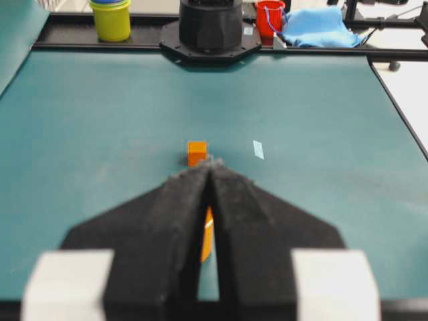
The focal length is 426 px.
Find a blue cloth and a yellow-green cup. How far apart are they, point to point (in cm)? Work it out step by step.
Blue cloth: at (322, 26), depth ≈ 101.4 cm
Yellow-green cup: at (111, 18), depth ≈ 94.1 cm
Difference in the image plane ≈ 48.5 cm
Depth difference = 101.4 - 94.1 = 7.3 cm
Distance = √(difference in the image plane² + depth difference²) = √(48.5² + 7.3²) = 49.0 cm
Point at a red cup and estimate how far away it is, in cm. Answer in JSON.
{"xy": [269, 17], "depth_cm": 103.0}
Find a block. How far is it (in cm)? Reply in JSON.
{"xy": [196, 152], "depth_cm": 57.3}
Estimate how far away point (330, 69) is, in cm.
88.5
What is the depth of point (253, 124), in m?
0.69
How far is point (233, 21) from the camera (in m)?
0.87
